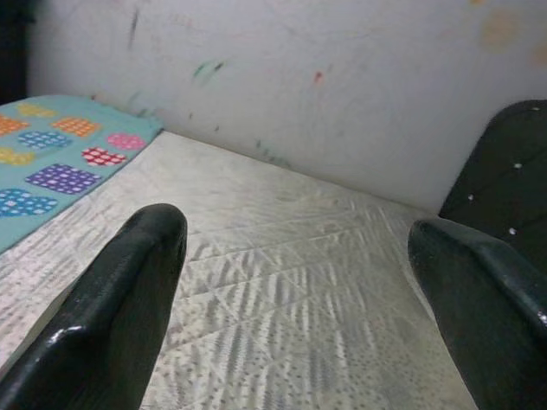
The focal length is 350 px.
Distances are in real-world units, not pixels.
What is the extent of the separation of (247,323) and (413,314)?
0.43 meters

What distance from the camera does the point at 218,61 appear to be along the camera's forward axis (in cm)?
133.8

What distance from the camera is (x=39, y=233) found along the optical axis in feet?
2.28

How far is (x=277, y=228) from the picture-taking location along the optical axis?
99.3 cm

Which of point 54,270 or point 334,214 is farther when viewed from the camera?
point 334,214

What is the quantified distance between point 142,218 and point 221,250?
0.75 metres

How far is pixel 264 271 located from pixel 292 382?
278 millimetres

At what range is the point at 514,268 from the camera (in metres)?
0.07

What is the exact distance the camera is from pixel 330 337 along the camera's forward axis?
0.68m

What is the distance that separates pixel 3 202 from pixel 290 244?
2.135 ft

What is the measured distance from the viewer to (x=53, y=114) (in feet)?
3.87

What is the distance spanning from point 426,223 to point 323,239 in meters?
0.94

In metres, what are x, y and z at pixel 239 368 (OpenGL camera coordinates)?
(-0.054, -0.260, -0.561)

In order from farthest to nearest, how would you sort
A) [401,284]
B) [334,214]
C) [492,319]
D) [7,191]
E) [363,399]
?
[334,214]
[401,284]
[7,191]
[363,399]
[492,319]

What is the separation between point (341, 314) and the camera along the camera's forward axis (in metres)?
0.75

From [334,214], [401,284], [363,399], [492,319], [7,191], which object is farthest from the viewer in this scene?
[334,214]

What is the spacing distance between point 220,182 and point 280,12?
658mm

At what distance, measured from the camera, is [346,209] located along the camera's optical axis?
126.6 centimetres

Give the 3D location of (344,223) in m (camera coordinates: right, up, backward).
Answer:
(0.236, -0.061, -1.159)

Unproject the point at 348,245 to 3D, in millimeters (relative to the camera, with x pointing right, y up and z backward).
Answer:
(221, -118, -1034)

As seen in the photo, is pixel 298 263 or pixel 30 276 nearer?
pixel 30 276

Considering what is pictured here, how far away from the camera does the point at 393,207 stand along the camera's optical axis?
56.01 inches
